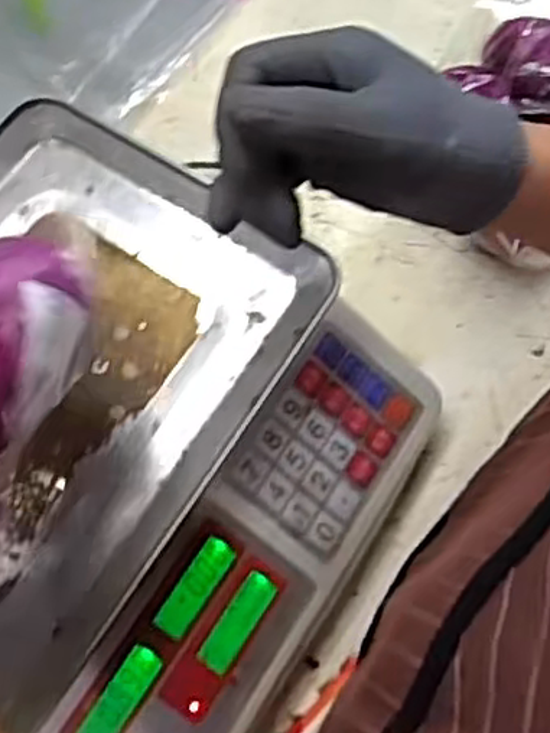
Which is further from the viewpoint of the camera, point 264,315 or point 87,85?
point 87,85

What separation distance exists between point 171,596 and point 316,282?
0.190 meters

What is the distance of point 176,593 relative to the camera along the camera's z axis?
53.2 centimetres

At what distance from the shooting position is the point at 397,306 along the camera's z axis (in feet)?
2.189

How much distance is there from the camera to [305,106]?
0.315 metres

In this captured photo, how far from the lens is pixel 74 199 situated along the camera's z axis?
57.5 cm

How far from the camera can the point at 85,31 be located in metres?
0.751

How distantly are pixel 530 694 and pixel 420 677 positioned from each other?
3.8 cm

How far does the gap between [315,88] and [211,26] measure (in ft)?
1.543

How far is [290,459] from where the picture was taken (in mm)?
561

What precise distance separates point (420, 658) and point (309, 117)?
0.558 feet

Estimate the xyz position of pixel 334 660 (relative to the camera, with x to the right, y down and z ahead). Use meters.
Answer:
(0.034, 0.169, 0.582)

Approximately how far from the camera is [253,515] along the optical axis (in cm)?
54.8

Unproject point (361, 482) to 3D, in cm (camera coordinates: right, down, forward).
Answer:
(5.1, 6.7, 58.0)

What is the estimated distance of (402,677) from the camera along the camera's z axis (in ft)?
0.877

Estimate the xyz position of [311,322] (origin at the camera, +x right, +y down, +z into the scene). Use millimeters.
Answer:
(20, -26, 540)

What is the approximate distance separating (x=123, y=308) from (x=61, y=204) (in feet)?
0.262

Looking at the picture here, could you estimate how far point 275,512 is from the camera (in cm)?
55.3

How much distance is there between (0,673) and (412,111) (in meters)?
0.325
